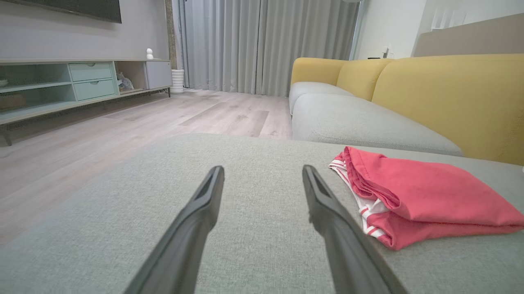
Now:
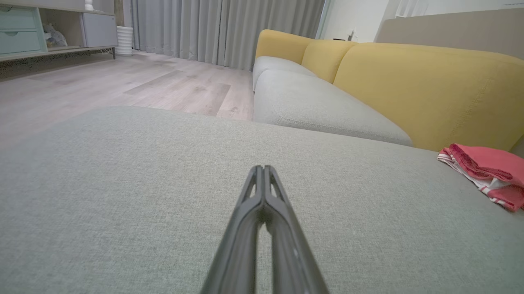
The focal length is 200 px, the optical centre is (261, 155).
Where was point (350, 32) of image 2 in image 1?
[385, 50]
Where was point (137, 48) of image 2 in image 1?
[187, 86]
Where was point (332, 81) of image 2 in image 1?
[370, 99]
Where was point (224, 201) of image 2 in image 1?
[282, 199]
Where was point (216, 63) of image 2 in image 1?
[254, 93]
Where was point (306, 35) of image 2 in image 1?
[339, 58]
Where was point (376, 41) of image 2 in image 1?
[414, 55]
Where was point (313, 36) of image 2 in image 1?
[347, 58]
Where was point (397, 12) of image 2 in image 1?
[433, 24]
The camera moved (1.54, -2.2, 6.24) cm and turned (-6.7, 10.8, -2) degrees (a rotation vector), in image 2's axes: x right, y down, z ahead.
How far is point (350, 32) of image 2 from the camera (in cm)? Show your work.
Match in image 1: (385, 50)
Lens distortion: small
Without the rotation = (385, 50) rotated by (6.7, -10.8, 2) degrees = (348, 34)
Shift in x = 348 - 350 = -2 px, too small to triangulate
Estimated depth ≈ 204.5 cm
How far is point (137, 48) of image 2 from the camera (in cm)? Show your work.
Match in image 1: (187, 86)
Lens distortion: small
Without the rotation = (187, 86) rotated by (6.7, -10.8, 2) degrees = (138, 46)
Shift in y = 46 - 48 = -2 px, too small to triangulate
Estimated depth ≈ 320.0 cm
